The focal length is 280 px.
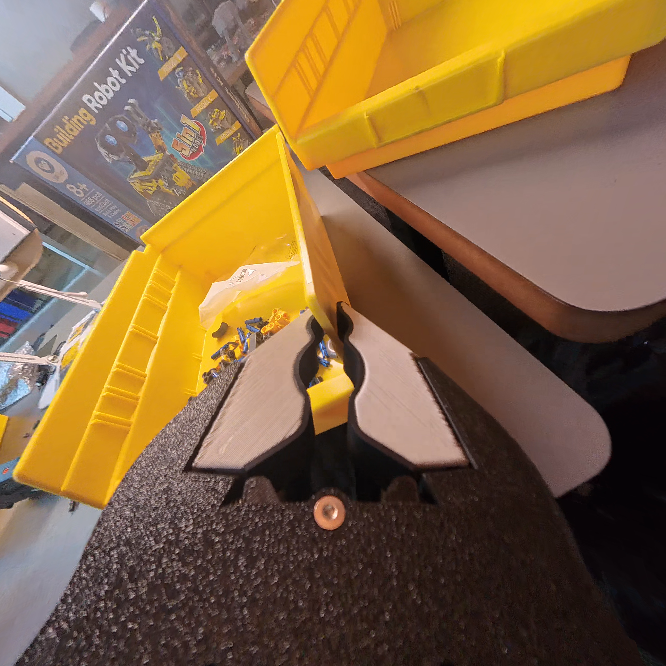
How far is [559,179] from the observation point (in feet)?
0.492

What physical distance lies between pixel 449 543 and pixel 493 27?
379 millimetres

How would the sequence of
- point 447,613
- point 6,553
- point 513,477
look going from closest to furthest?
point 447,613, point 513,477, point 6,553

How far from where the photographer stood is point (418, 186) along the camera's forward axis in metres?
0.200

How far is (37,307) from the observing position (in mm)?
3984

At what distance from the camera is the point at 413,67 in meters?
0.278

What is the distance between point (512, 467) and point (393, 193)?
8.02 inches

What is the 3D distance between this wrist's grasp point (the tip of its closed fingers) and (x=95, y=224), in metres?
2.382

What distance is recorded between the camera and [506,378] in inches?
6.86

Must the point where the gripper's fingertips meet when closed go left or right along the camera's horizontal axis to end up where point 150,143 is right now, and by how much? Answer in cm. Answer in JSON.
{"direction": "left", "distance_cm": 26.9}

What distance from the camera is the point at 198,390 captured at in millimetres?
279

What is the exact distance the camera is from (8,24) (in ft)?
7.430

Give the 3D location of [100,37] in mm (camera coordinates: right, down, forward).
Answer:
(-922, -1171, 1108)

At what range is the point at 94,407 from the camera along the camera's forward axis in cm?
20.5

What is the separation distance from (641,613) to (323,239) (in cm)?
37.7

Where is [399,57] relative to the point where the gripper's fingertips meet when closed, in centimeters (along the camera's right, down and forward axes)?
(7.2, -28.4, 15.0)

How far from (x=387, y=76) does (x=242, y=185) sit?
193mm

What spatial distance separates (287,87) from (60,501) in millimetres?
516

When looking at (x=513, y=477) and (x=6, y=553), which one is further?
(x=6, y=553)

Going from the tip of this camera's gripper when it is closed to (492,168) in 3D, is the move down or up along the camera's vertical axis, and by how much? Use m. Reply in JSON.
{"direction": "up", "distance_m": 0.089}

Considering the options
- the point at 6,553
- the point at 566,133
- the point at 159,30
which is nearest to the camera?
the point at 566,133

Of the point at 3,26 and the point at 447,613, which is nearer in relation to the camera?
the point at 447,613

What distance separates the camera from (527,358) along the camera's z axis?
173 millimetres

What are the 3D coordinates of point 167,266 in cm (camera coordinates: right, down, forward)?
(-20.4, -8.2, 34.3)

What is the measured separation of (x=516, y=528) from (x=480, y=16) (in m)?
0.404

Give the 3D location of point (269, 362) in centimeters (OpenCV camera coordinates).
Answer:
(-2.1, 1.0, 9.4)
